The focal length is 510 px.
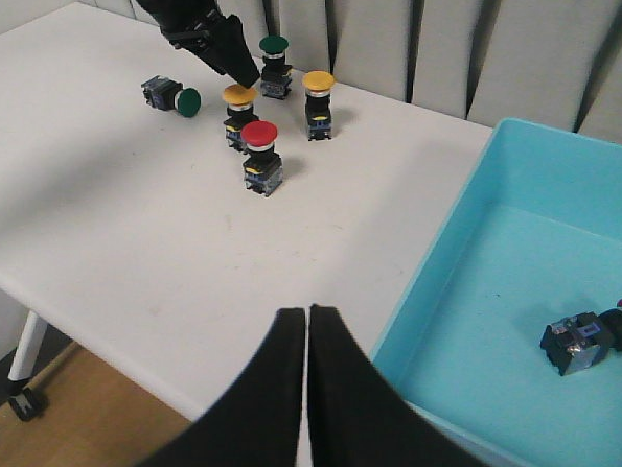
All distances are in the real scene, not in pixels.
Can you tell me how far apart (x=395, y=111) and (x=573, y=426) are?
0.437 meters

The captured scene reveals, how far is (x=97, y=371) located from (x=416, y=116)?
95.0 centimetres

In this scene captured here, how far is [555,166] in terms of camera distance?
0.506 metres

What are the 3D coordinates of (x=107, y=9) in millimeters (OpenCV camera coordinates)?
(-365, -401, 917)

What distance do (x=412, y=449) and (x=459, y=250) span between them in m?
0.449

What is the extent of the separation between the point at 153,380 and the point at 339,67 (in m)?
0.501

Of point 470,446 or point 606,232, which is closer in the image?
point 470,446

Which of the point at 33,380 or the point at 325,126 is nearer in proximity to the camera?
the point at 325,126

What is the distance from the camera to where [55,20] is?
35.05 inches

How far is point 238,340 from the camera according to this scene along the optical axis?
1.492ft

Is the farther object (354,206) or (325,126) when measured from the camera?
(325,126)

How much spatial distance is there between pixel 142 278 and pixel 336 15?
43.2cm

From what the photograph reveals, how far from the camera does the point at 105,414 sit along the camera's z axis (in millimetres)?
1139

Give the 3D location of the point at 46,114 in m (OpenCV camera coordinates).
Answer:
(-0.360, -0.162, 0.698)

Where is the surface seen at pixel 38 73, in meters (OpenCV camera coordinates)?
(-0.412, -0.241, 0.773)

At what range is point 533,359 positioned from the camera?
43.3cm

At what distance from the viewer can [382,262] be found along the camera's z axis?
51.2 centimetres

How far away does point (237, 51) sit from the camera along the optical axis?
515 millimetres

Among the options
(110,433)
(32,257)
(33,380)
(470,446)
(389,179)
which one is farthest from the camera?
(33,380)

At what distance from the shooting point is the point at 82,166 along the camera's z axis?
61.9 cm

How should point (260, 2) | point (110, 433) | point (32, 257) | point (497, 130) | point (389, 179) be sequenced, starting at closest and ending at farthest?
point (497, 130) < point (32, 257) < point (389, 179) < point (260, 2) < point (110, 433)

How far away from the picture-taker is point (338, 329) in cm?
10.1
